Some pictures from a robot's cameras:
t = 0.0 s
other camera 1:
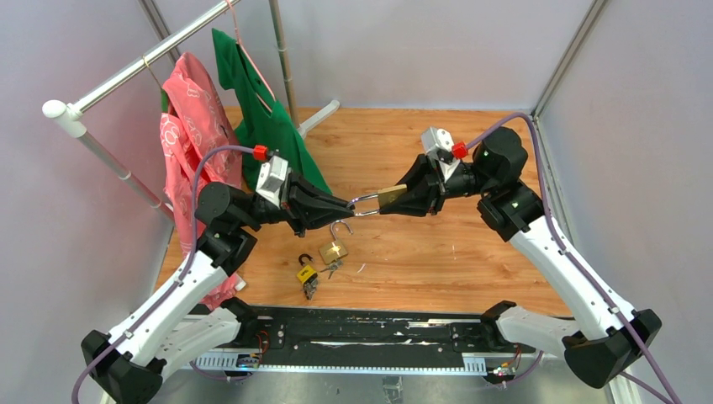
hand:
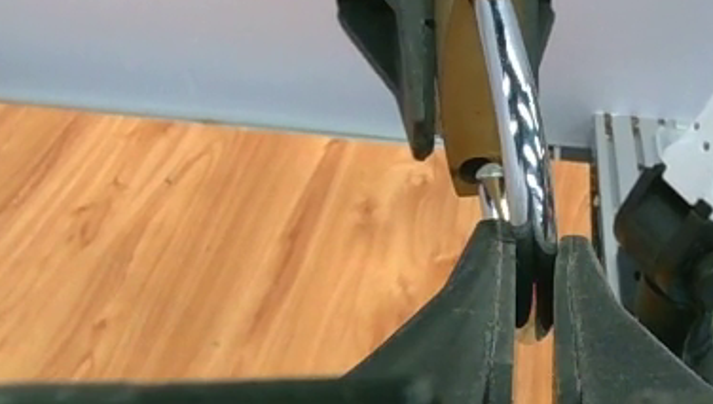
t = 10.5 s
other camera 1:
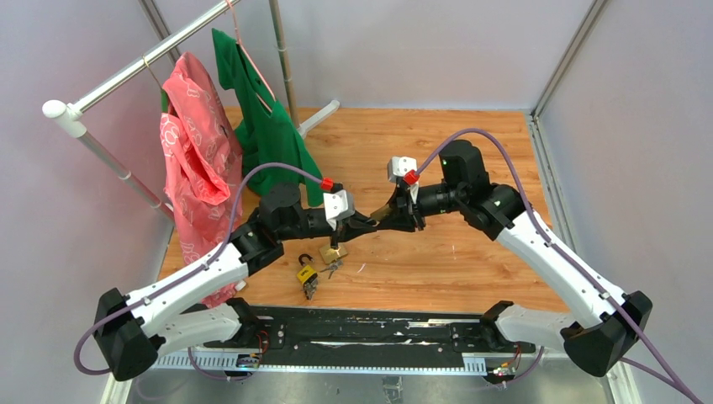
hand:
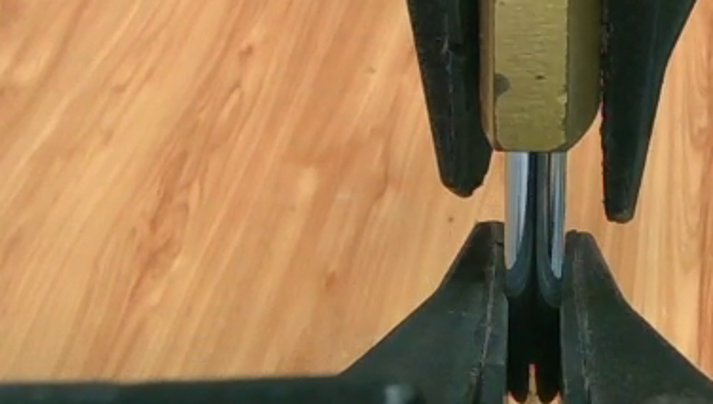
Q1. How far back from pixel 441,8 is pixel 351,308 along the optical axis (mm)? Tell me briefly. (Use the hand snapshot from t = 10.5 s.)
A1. Close to 325 mm.

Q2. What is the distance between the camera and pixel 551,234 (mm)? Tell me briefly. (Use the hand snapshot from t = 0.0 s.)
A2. The camera is 130 mm from pixel 551,234.

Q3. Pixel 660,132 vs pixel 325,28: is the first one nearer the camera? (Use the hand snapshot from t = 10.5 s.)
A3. Yes

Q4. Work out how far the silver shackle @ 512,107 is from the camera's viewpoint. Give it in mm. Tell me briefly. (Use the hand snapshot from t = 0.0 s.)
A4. It's about 134 mm away.

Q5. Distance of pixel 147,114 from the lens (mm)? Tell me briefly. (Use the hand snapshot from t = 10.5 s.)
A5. The depth is 545 mm.

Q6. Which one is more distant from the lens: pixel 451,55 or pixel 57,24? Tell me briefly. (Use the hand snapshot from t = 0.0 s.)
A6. Pixel 57,24 is further away.

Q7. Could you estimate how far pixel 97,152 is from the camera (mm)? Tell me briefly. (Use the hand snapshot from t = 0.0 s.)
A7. I'd say 830 mm.

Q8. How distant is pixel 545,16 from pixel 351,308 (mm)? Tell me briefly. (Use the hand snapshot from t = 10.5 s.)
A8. I'd say 358 mm.

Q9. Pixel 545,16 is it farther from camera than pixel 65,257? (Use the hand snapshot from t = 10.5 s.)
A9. No

